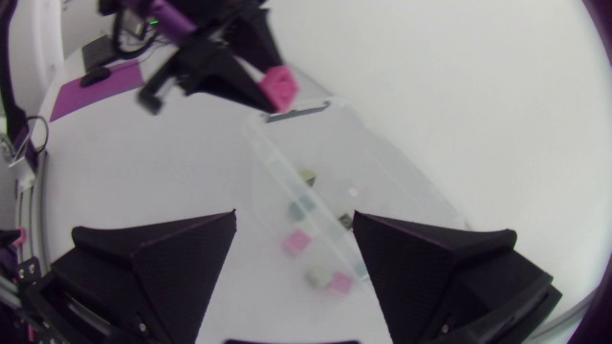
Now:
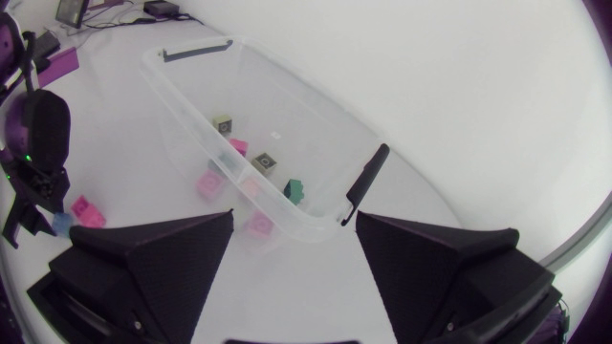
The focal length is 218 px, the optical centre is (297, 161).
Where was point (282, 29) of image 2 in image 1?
[358, 74]
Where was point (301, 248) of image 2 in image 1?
[369, 303]
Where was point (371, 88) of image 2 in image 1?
[439, 146]
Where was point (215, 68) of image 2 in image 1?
[310, 128]
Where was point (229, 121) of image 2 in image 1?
[312, 178]
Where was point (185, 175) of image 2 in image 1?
[270, 229]
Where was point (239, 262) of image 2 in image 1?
[317, 314]
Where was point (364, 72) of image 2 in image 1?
[435, 129]
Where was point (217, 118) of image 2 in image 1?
[304, 172]
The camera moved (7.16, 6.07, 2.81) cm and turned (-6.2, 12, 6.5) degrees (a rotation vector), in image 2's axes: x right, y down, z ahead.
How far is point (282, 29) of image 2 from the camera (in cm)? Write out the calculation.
Same point in image 1: (358, 74)
Lens distortion: too large to triangulate
Depth: about 59.8 cm
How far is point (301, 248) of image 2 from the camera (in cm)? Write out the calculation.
Same point in image 1: (369, 303)
Lens distortion: too large to triangulate
Depth: about 30.5 cm
